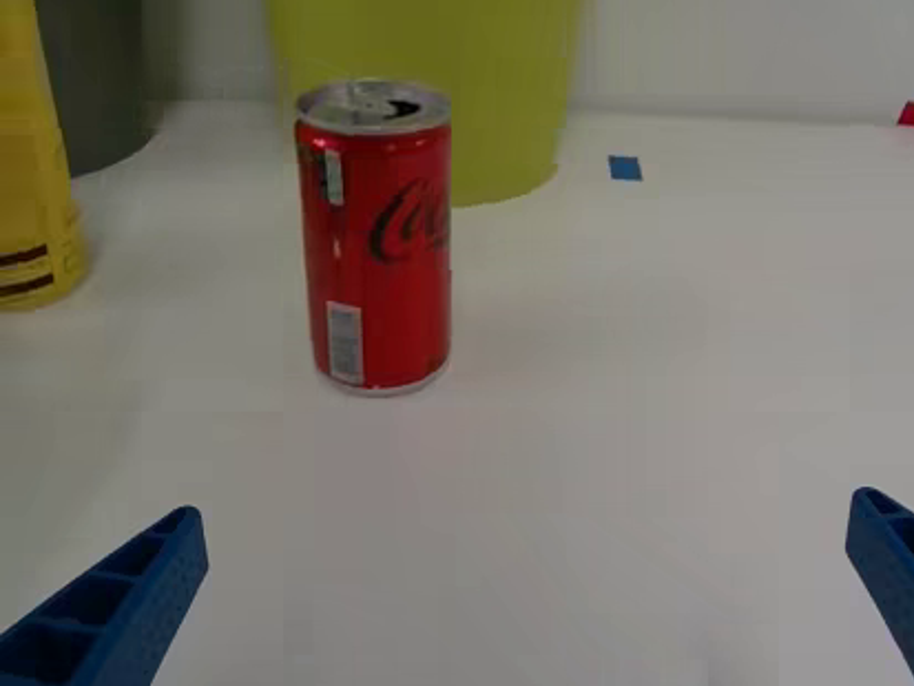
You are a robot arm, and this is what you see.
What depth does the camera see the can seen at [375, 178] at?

276 mm

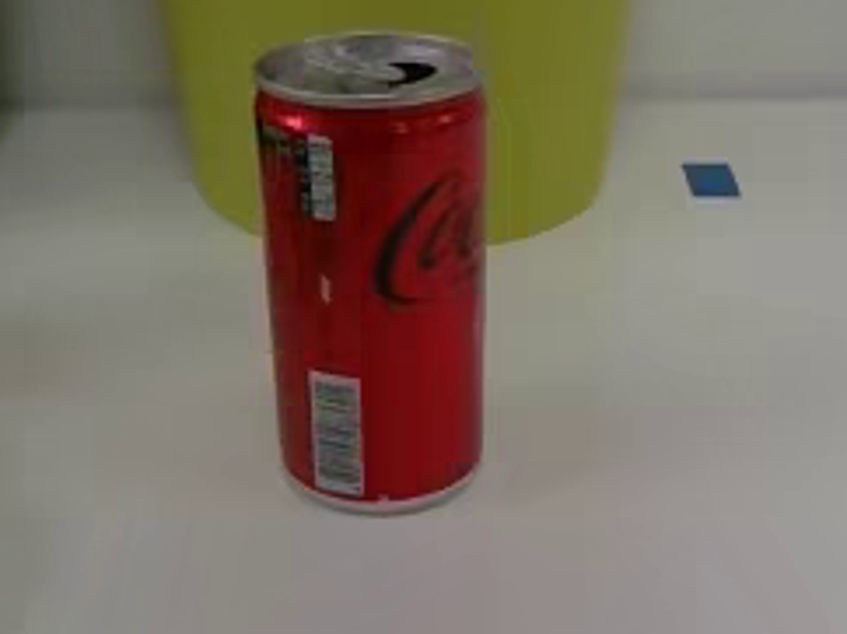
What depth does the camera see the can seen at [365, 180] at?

291 mm

